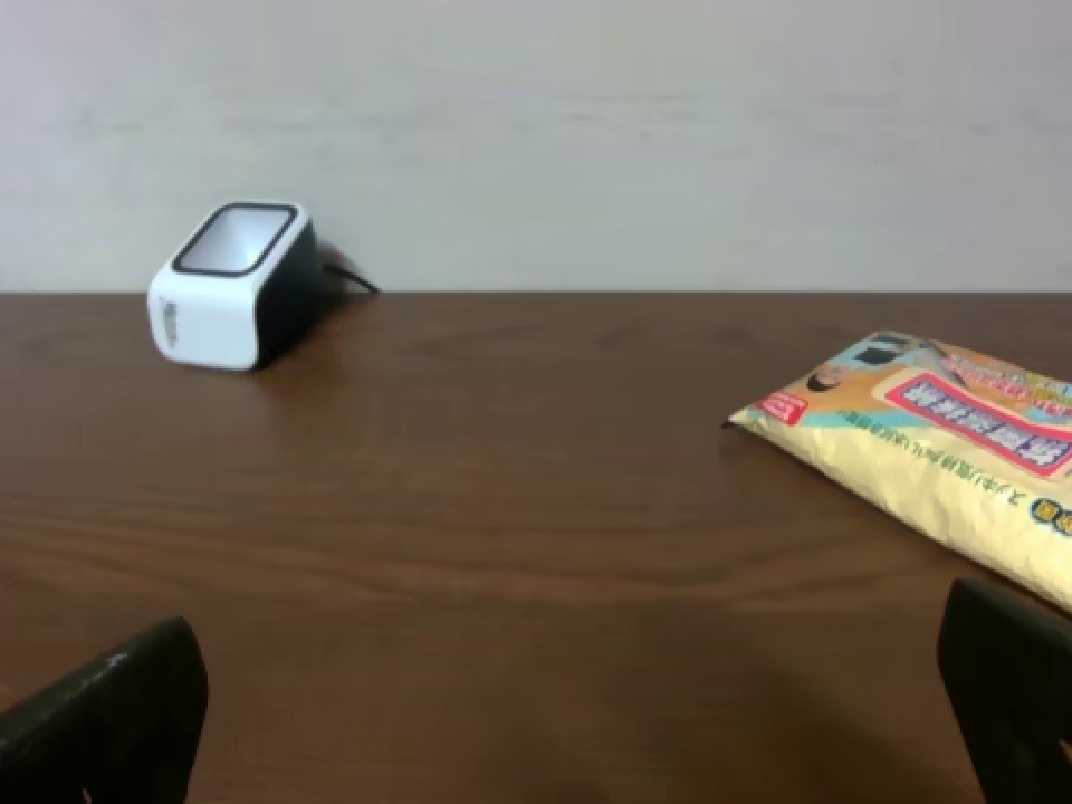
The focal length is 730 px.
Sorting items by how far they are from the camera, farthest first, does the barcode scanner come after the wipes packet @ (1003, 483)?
no
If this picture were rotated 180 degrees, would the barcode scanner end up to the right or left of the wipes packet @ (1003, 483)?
right
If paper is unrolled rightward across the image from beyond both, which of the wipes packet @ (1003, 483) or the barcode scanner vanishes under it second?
the wipes packet
